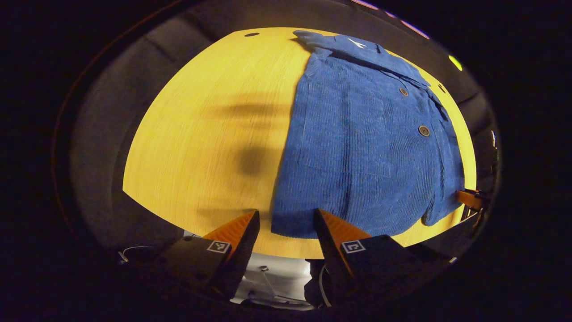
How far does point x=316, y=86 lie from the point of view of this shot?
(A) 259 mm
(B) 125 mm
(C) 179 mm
(C)
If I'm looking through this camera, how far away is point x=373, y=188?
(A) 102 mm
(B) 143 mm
(B)
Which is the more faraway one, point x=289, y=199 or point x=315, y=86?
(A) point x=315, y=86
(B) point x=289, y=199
(A)
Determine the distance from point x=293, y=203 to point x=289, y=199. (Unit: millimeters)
7 mm
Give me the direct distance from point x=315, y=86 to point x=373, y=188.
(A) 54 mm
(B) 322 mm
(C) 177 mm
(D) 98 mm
(C)
